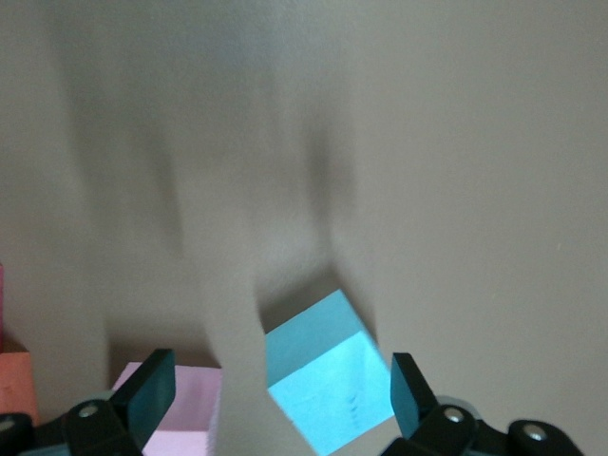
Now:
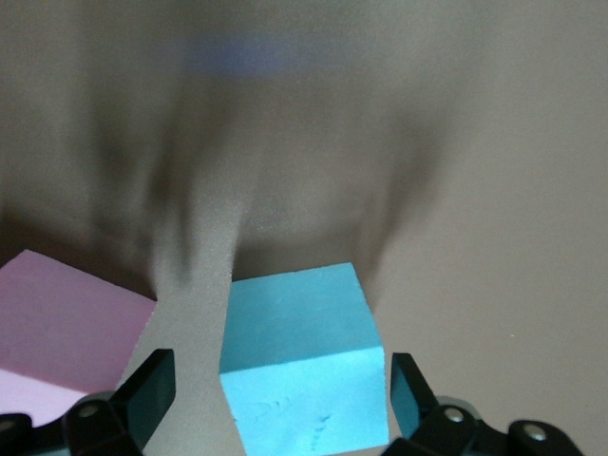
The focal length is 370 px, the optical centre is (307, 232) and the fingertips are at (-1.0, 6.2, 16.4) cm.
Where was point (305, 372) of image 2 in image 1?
[321, 367]
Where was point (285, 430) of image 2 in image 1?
[330, 418]
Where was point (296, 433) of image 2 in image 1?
[339, 418]
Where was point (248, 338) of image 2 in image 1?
[281, 361]
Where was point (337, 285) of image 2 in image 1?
[332, 306]
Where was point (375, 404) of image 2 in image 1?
[382, 375]
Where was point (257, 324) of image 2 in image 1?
[286, 351]
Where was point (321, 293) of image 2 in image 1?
[322, 315]
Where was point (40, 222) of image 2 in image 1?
[133, 340]
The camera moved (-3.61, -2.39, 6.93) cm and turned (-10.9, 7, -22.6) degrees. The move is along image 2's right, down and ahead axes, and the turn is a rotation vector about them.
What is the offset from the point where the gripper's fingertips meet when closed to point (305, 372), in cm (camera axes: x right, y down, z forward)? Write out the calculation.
Match in image 1: (321, 367)
Lens distortion: small
Corrected for the turn = (321, 367) rotated by (10.9, -7, 22.6) degrees = (239, 281)
Parallax in y = 281 - 372 = -91 px
Pixels from centre = 281 - 232 = 49 px
Depth = (focal length × move down - pixels from centre × move ahead) / parallax = (370 × (-2.39) - 49 × 6.93) / (-91) = (-884.3 - 339.57) / (-91) = -1223.87 / (-91) = 13.4 cm
Right of the camera = (x - centre x) × depth / focal length = (305 - 307) × 13.4 / 370 = -0.1 cm
Down from the camera = (y - centre y) × depth / focal length = (372 - 232) × 13.4 / 370 = 5.1 cm
Offset = (right, down, depth) - fingertips = (-0.1, 5.1, 13.4) - (-1.0, 6.2, 16.4) = (0.9, -1.1, -3.0) cm
Between the fingers? maybe
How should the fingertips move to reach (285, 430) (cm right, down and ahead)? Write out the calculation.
Match in image 1: (330, 418)
Lens distortion: small
Corrected for the turn = (330, 418) rotated by (10.9, -7, 22.6) degrees = (230, 326)
Parallax in y = 326 - 430 = -104 px
Pixels from centre = 326 - 232 = 94 px
Depth = (focal length × move down - pixels from centre × move ahead) / parallax = (370 × (-2.39) - 94 × 6.93) / (-104) = (-884.3 - 651.42) / (-104) = -1535.72 / (-104) = 14.8 cm
Right of the camera = (x - centre x) × depth / focal length = (285 - 307) × 14.8 / 370 = -0.9 cm
Down from the camera = (y - centre y) × depth / focal length = (430 - 232) × 14.8 / 370 = 7.9 cm
Offset = (right, down, depth) - fingertips = (-0.9, 7.9, 14.8) - (-1.0, 6.2, 16.4) = (0.1, 1.7, -1.6) cm
Between the fingers? maybe
